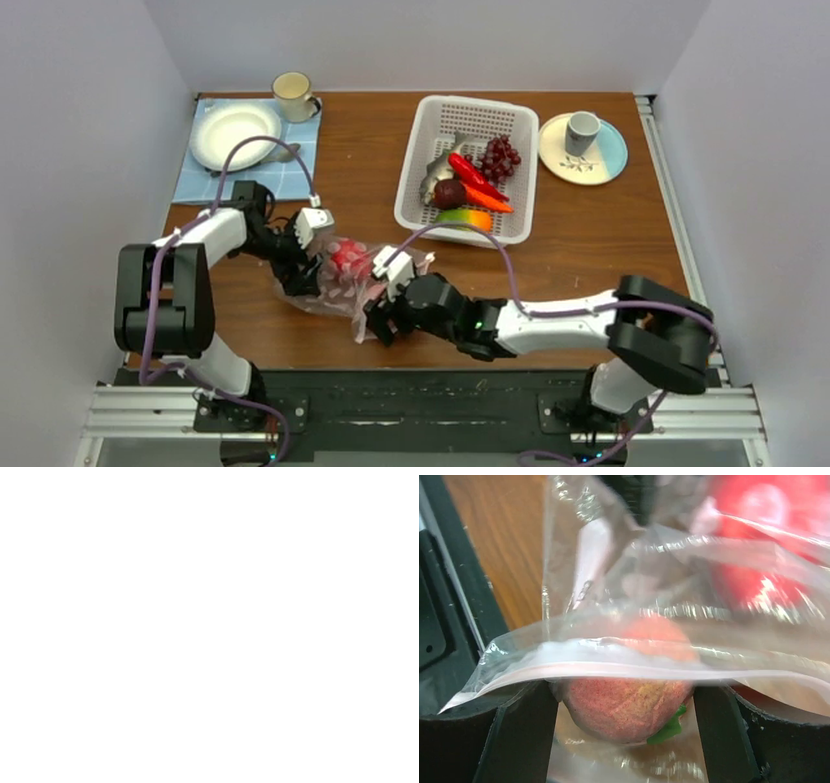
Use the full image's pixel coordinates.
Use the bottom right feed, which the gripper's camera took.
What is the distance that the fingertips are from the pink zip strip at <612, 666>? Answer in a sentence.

The separation between the fingertips and the pink zip strip at <612, 666> measures 41 millimeters.

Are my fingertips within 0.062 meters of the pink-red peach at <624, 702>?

Yes.

